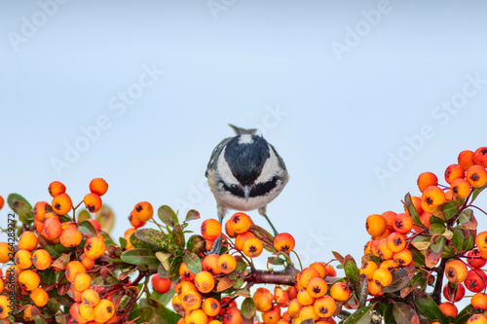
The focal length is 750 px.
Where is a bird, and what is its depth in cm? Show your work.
Pixel: (245, 174)
Endpoints: (218, 249), (252, 128)
Apparent size = √((252 − 218)² + (249 − 128)²) = 126 px
Actual size ≈ 6.7 cm
Distance from the camera = focal length × actual size / apparent size = 750 × 6.7 / 126 = 39.9 cm
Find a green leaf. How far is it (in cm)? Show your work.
Pixel: (156, 238)
Endpoints: (136, 231), (175, 247)
Apparent size = √((175 − 136)² + (247 − 231)²) = 42 px
Actual size ≈ 1.7 cm
Distance from the camera = focal length × actual size / apparent size = 750 × 1.7 / 42 = 30.4 cm
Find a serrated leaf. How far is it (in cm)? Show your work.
Pixel: (140, 257)
Endpoints: (121, 255), (158, 260)
Apparent size = √((158 − 121)² + (260 − 255)²) = 37 px
Actual size ≈ 1.5 cm
Distance from the camera = focal length × actual size / apparent size = 750 × 1.5 / 37 = 30.4 cm
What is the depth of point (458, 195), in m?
0.271
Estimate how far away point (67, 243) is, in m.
0.296
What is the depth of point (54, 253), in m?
0.302
